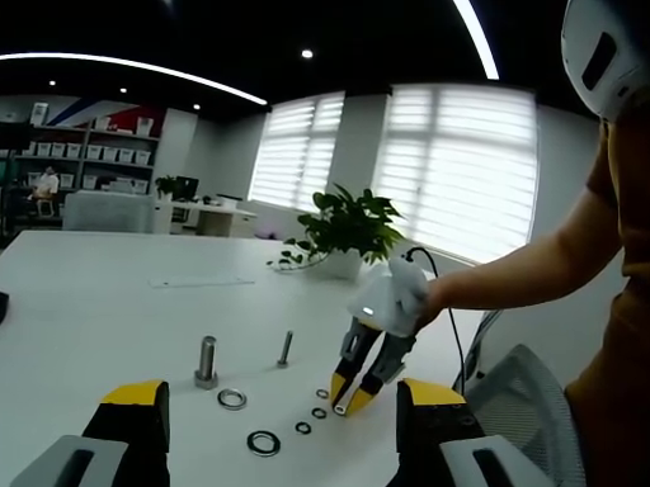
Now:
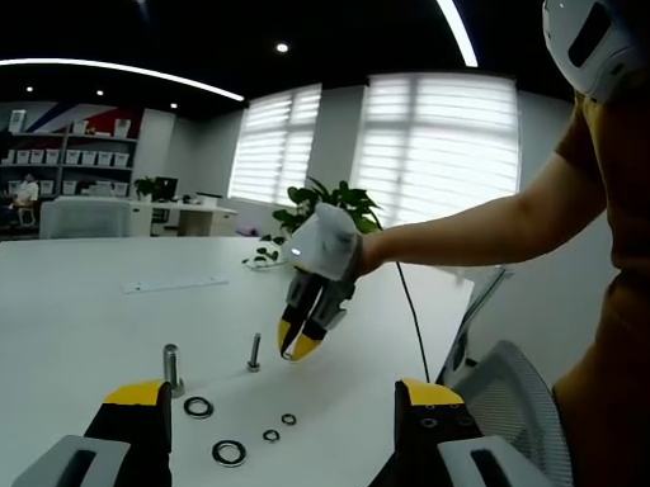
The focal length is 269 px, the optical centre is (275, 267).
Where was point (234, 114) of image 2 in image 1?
[256, 118]
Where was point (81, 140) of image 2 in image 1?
[103, 136]
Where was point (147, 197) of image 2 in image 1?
[168, 195]
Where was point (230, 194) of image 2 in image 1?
[250, 197]
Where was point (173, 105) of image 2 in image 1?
[196, 106]
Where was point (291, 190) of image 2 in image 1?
[316, 196]
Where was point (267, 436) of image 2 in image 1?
[299, 428]
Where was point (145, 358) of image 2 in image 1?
[173, 352]
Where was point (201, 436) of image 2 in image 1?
[235, 427]
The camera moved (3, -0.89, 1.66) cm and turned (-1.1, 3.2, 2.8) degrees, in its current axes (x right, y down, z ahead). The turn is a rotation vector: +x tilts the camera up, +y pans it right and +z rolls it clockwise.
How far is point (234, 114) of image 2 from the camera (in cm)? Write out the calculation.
In image 1: (256, 118)
Lens distortion: too large to triangulate
Depth: about 469.2 cm
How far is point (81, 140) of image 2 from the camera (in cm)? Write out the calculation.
In image 1: (103, 136)
Lens distortion: too large to triangulate
Depth: about 370.1 cm
